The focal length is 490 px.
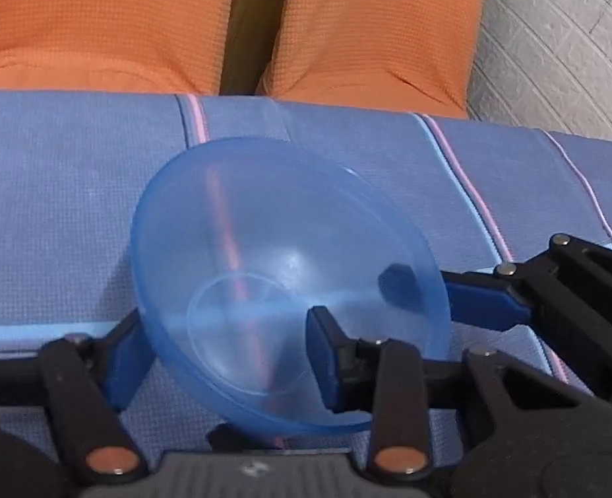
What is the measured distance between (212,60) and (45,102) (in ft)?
1.398

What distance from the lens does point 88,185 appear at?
18.5 centimetres

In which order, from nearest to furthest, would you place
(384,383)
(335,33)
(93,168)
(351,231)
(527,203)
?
(384,383) < (351,231) < (93,168) < (527,203) < (335,33)

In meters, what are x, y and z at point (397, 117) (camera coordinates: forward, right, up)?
(0.299, 0.059, 0.082)

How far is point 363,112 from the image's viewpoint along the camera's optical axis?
0.287 meters

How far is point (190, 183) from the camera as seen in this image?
0.138 meters

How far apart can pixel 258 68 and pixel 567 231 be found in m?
0.784

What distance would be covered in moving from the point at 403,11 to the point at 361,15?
80 millimetres

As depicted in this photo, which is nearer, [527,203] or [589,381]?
[589,381]

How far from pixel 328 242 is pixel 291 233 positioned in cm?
1.3

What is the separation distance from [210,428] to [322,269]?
6.4cm

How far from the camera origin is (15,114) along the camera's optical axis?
0.620ft

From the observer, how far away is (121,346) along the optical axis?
108 millimetres

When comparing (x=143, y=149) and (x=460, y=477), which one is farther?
(x=143, y=149)

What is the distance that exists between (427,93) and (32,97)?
0.753 m

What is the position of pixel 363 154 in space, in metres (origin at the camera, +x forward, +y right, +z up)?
(0.263, 0.031, 0.051)

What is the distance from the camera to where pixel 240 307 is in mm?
155

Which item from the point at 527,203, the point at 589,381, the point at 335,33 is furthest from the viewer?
the point at 335,33

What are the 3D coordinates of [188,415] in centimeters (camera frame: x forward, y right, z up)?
(14.7, -3.6, -5.3)

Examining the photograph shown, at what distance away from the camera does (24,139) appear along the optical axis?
0.603 feet

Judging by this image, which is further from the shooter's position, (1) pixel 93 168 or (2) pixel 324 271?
(1) pixel 93 168

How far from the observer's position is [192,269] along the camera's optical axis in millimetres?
147

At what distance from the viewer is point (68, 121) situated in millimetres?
199
